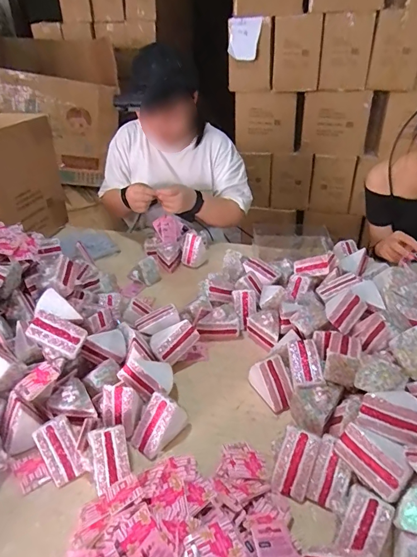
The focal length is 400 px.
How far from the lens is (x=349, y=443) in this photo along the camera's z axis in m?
0.549

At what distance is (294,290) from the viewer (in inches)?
39.21

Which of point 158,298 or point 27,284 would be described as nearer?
point 27,284

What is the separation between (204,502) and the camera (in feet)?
1.744

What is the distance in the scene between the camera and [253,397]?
0.746 metres

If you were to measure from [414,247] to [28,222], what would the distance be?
1138mm

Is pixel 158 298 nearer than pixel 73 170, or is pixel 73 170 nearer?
pixel 158 298

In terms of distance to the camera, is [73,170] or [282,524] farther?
[73,170]

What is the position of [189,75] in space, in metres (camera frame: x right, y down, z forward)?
(-0.059, -0.625, 1.229)

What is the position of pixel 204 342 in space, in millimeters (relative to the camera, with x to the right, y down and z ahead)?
(-8, 141, 884)

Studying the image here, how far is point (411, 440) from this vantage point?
53.7 cm

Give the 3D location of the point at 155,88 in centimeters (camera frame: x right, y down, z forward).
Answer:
(-15.7, -56.1, 118.1)

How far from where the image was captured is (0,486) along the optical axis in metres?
0.607

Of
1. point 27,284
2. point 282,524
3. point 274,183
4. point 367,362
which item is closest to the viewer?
point 282,524

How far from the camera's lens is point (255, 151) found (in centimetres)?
276.8

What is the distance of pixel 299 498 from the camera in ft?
1.881

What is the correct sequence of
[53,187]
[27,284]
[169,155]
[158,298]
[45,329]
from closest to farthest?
1. [45,329]
2. [27,284]
3. [158,298]
4. [169,155]
5. [53,187]

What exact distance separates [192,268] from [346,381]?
0.608 meters

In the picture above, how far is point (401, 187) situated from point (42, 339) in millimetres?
1119

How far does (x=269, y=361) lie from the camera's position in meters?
0.728

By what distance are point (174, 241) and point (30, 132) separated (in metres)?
0.599

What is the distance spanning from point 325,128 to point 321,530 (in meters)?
2.425

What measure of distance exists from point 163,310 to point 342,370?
1.284 feet
